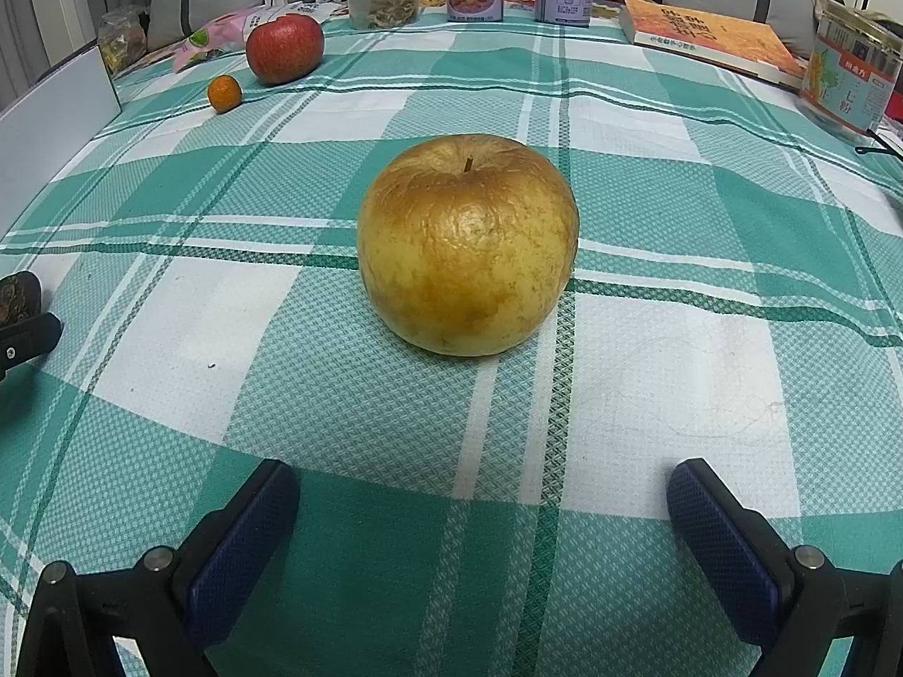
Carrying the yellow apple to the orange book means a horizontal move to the right in the frame.
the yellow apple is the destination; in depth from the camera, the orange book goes closer
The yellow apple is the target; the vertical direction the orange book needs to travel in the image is down.
